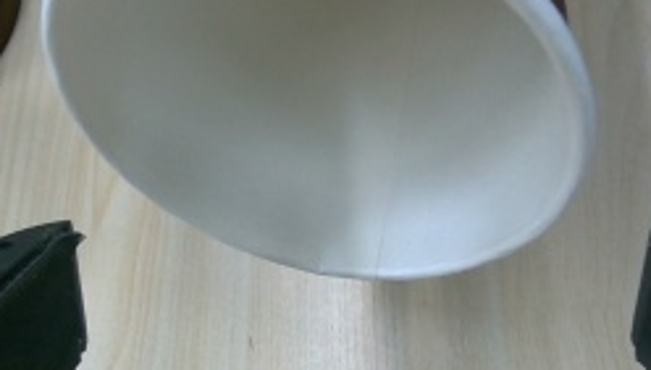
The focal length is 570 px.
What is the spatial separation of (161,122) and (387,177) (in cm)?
5.1

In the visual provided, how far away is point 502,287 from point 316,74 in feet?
0.278

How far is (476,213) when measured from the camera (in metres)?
0.115

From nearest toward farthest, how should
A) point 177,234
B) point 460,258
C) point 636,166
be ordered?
point 460,258 → point 636,166 → point 177,234

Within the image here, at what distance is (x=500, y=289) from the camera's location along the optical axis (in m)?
0.166

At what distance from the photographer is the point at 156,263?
0.208 m

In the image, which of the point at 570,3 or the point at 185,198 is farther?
the point at 570,3

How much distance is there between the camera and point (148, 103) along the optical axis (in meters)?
0.117

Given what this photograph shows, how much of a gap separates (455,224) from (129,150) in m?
0.069

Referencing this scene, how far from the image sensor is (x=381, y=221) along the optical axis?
0.423ft

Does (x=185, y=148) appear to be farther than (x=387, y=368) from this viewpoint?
No

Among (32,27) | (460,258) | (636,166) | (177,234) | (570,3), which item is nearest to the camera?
(460,258)

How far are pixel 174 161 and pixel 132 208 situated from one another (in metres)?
0.106

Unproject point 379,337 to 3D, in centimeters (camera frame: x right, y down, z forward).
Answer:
(1.6, 4.6, 17.3)

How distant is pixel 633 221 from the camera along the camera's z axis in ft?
0.527

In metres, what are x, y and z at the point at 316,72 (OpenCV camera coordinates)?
(-0.002, -0.026, 0.130)

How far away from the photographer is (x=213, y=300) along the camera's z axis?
195mm

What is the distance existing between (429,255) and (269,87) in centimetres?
5.1

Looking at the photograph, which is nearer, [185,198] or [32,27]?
[185,198]

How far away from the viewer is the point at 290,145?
0.132 meters

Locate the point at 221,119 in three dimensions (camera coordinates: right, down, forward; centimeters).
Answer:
(-2.3, -1.5, 12.7)

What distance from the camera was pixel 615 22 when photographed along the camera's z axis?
181 mm
